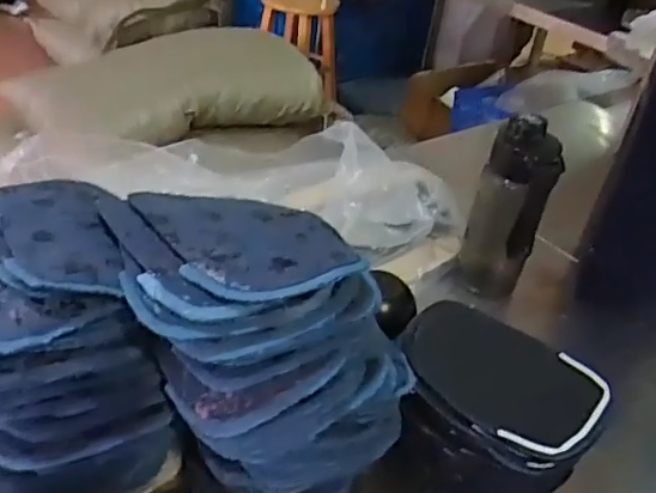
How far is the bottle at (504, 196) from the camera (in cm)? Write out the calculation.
Endpoints: (544, 118), (473, 293)
Actual size: about 21.0 cm
Size in pixels = sqrt((544 - 473)^2 + (293 - 118)^2) = 189 px
Focal length: about 670 px
Depth = focal length * actual size / size in pixels = 670 * 21.0 / 189 = 74.4 cm
